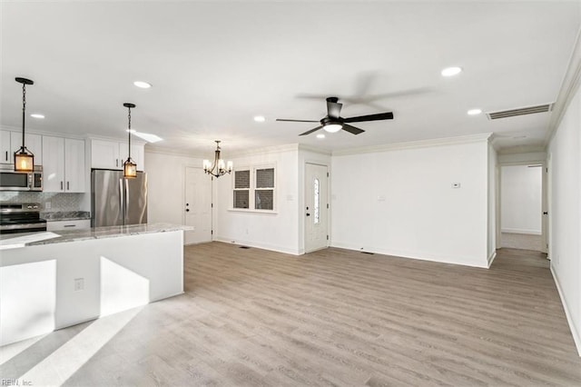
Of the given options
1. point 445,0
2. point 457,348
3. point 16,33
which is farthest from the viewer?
point 457,348

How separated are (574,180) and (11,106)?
6715 millimetres

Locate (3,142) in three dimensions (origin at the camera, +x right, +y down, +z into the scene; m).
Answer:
(-4.75, -0.85, 4.81)

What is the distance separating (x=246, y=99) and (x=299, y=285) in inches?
110

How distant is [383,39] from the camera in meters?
2.18

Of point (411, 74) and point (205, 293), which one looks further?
point (205, 293)

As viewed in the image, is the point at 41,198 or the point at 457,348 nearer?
the point at 457,348

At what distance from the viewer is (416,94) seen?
3.37 metres

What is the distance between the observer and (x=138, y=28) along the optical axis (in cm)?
204

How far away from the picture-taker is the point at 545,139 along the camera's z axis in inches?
237

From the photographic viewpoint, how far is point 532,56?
2.45m

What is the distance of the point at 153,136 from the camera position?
19.0 ft

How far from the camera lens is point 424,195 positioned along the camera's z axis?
20.3 feet

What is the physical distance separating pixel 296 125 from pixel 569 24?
341 centimetres

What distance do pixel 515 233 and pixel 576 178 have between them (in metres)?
8.74

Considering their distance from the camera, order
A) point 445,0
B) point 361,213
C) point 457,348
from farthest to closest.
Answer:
1. point 361,213
2. point 457,348
3. point 445,0

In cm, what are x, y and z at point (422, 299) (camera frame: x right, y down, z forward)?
(176, 141, 388)

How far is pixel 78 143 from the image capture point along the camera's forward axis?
5.68 m

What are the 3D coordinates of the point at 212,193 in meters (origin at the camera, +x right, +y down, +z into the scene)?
(-2.27, 0.01, 8.49)

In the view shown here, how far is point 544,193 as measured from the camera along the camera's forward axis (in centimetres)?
691

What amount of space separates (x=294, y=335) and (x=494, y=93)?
345cm

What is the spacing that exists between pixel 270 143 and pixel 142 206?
3.02 metres

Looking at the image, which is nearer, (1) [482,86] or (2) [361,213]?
(1) [482,86]
